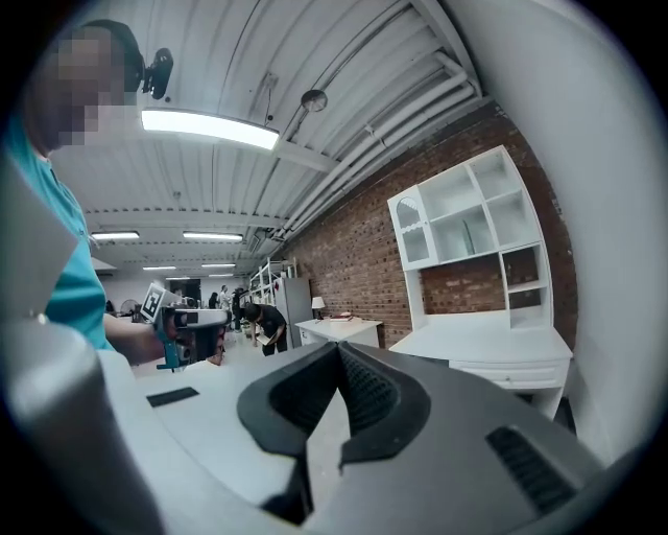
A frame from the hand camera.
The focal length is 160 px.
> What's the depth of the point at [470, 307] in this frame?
approx. 42.0 inches
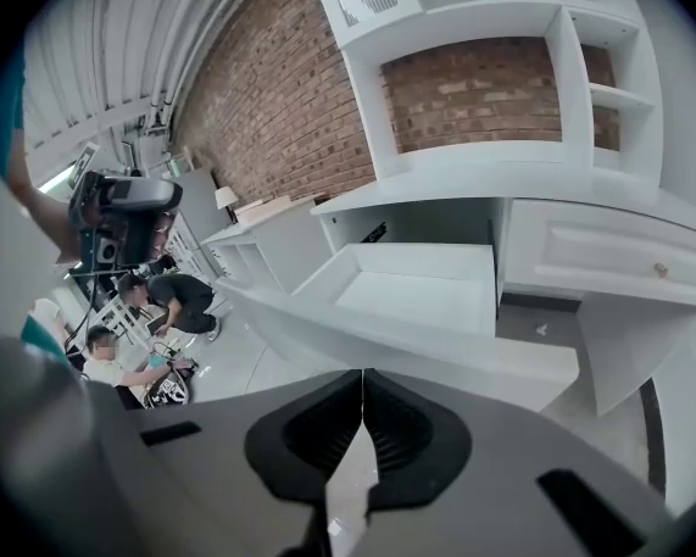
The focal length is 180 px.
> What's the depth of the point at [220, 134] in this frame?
approx. 54.2 inches
